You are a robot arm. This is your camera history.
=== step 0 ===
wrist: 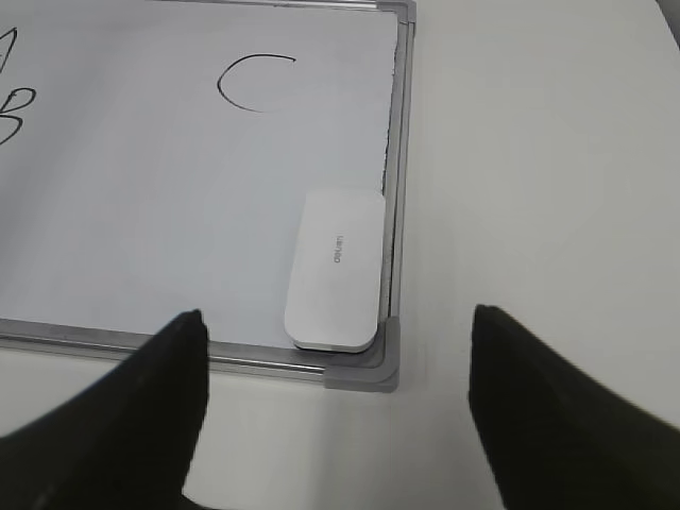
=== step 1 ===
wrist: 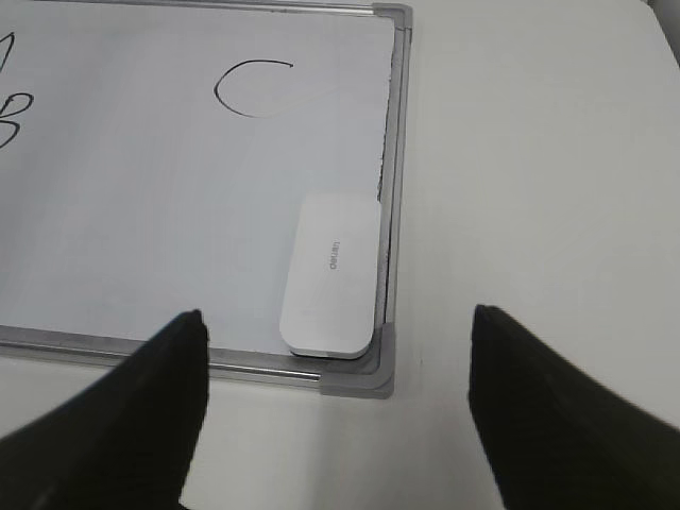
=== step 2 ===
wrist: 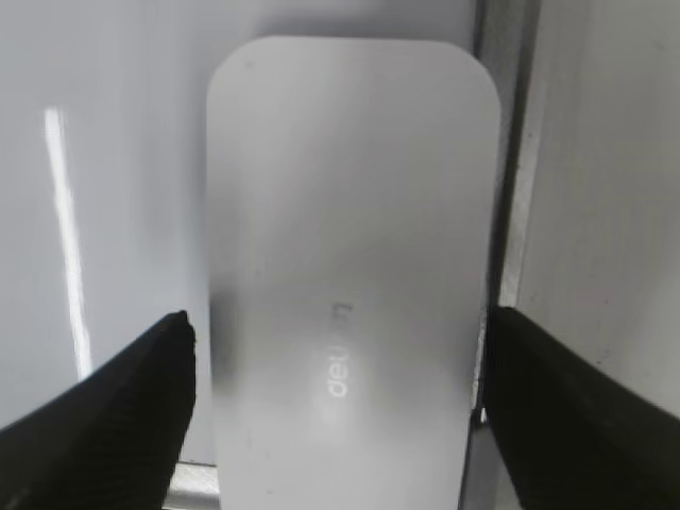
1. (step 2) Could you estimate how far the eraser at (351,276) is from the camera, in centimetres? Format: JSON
{"value_cm": 12.1}
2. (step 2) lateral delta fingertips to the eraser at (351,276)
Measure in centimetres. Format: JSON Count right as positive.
{"right_cm": 0.3}
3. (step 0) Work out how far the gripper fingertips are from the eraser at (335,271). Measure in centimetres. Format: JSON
{"value_cm": 23.0}
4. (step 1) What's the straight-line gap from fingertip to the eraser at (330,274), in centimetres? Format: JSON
{"value_cm": 23.2}
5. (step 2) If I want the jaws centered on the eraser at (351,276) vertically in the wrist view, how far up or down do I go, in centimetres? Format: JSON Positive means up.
{"up_cm": 1.5}
